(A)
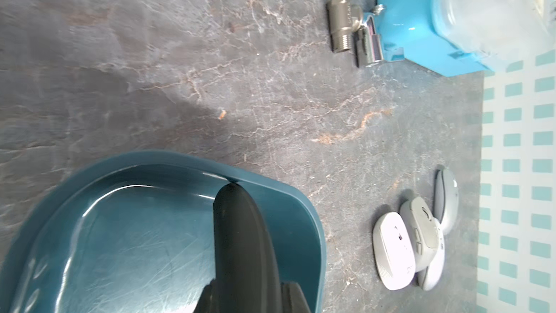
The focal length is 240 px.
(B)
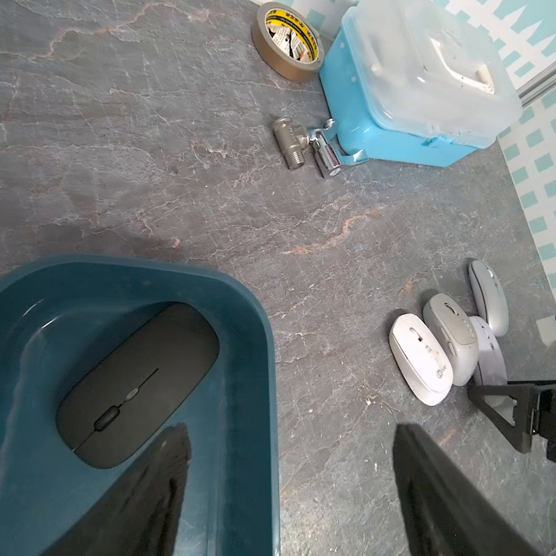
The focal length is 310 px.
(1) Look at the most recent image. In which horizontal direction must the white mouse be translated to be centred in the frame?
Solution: Left.
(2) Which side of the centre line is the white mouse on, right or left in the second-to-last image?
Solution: Right.
